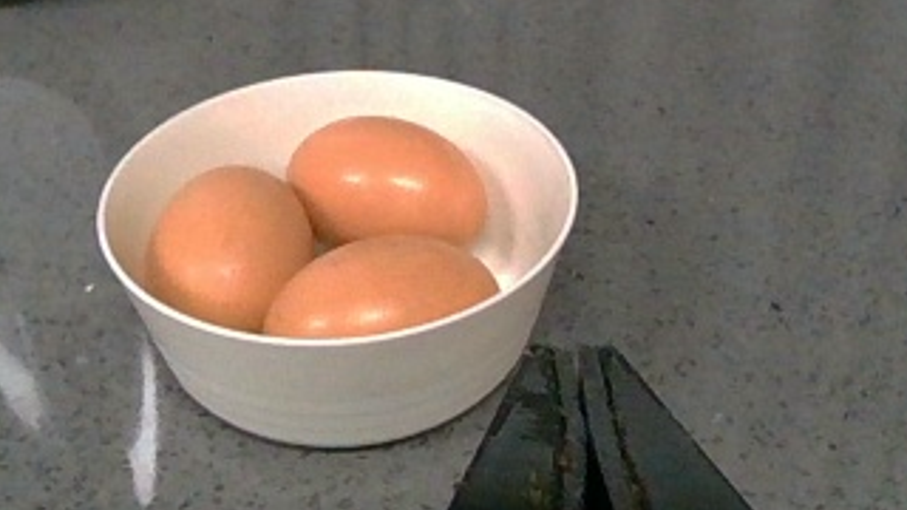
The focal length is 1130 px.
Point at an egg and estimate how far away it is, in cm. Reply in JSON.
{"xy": [389, 281], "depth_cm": 25.4}
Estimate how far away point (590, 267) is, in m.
0.330
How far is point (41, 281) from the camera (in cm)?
32.4
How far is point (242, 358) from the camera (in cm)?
23.9
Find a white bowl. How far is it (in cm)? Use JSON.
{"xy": [347, 392], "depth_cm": 24.4}
